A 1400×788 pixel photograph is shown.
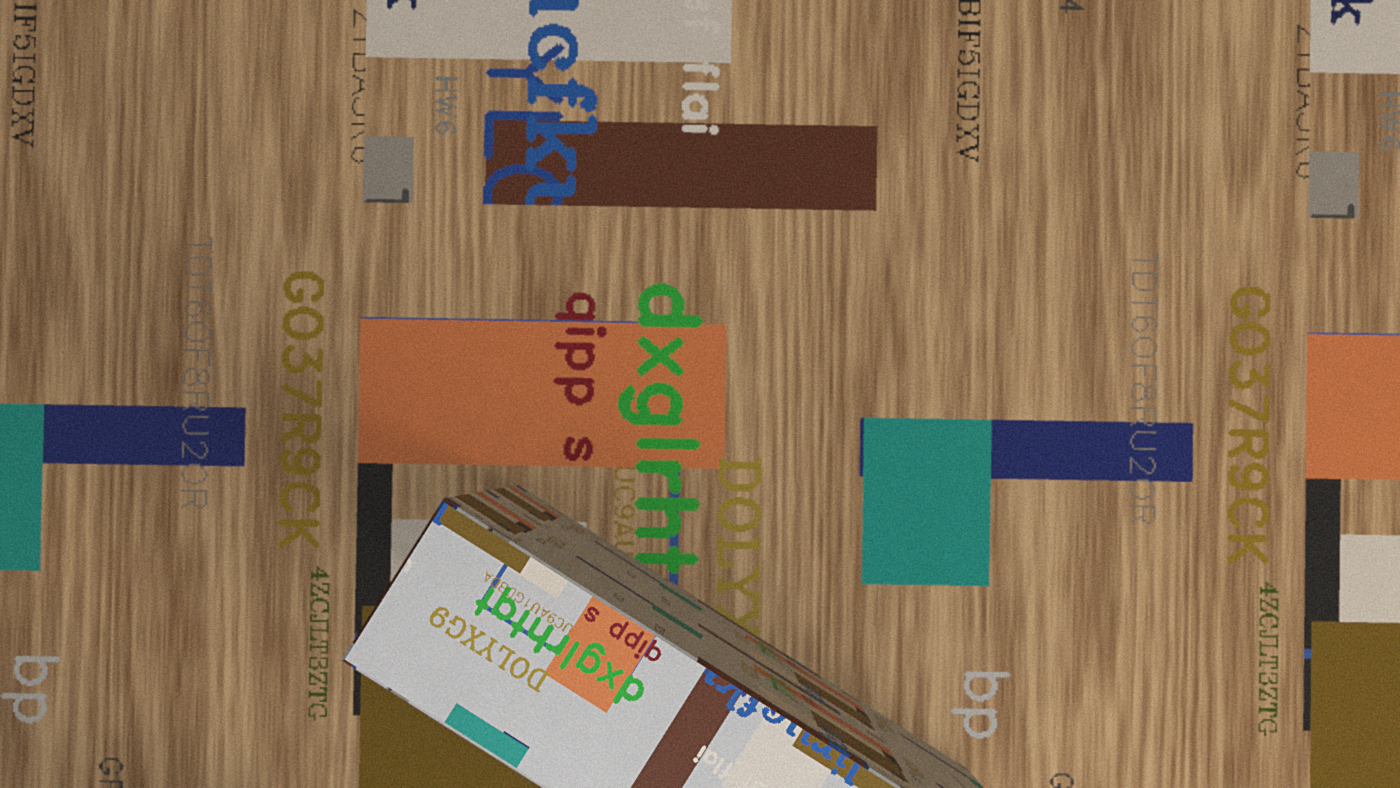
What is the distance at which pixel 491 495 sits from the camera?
2.547 ft

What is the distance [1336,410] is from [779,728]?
0.359 metres

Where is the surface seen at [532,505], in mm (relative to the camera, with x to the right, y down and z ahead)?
(-58, 39, 855)

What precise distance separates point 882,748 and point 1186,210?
11.03 inches

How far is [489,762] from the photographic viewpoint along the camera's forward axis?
3.021 ft

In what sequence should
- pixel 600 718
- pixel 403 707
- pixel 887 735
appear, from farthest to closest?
pixel 403 707
pixel 887 735
pixel 600 718

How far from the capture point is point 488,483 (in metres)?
0.923

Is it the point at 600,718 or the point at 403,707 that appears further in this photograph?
the point at 403,707

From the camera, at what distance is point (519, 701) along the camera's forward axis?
65.0cm

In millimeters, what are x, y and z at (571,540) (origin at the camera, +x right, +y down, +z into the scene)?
(-42, 48, 802)

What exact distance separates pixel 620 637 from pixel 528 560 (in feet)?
0.104

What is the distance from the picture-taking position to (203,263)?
92.5 centimetres

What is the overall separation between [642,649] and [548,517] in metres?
0.199

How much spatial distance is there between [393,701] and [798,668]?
0.510ft

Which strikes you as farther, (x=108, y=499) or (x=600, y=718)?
(x=108, y=499)

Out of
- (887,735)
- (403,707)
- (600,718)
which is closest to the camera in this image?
(600,718)

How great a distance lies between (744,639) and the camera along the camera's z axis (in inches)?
33.60

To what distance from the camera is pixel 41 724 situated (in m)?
0.921

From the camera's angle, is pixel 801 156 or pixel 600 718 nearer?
pixel 600 718

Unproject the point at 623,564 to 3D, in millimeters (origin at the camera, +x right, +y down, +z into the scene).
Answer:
(-26, 58, 846)

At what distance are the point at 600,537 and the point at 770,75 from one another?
0.184 meters

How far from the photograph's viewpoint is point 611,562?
81.8cm

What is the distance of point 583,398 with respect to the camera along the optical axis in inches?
36.39
